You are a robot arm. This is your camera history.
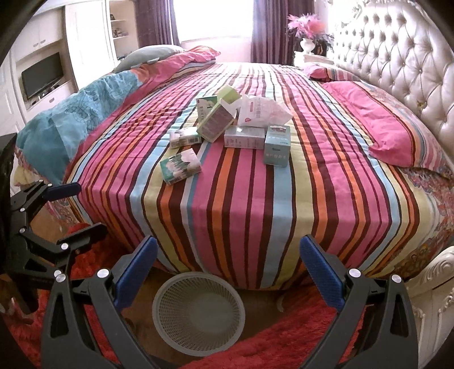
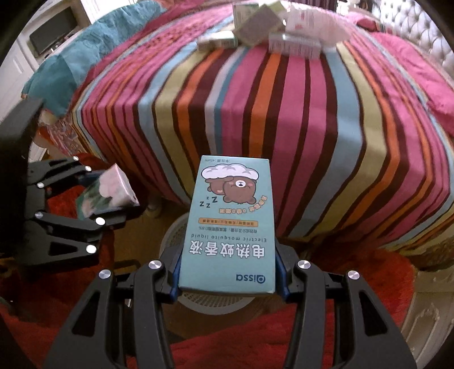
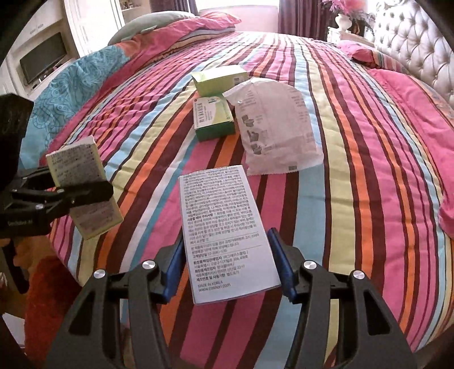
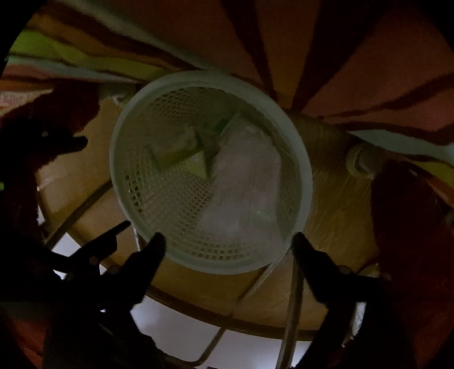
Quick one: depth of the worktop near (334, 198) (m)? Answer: 0.361
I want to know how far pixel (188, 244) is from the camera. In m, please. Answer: 0.251
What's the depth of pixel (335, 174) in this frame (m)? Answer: 0.339
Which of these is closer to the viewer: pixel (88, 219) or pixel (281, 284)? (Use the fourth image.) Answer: pixel (281, 284)
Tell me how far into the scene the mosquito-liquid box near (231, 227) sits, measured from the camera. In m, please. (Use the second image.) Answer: 0.088
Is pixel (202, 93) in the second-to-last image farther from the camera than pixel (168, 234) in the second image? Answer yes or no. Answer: No.
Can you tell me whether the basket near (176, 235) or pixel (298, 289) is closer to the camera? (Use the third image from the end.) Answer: pixel (298, 289)
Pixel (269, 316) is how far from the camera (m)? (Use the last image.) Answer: 0.611
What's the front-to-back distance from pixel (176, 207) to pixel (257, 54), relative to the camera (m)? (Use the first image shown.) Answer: 1.902
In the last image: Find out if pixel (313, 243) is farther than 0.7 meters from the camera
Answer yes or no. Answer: No.
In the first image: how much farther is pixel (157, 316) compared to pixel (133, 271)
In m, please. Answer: 0.276
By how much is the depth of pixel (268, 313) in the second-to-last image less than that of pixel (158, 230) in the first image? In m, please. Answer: 0.215
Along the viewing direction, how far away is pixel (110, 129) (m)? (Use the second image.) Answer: 0.267
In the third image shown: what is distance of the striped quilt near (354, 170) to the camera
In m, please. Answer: 0.179
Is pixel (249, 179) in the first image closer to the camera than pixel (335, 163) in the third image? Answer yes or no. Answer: No.
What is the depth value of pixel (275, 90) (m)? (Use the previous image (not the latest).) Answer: 0.160
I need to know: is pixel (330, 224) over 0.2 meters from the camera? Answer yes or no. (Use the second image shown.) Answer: Yes.
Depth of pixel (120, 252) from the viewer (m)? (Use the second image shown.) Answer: 0.614
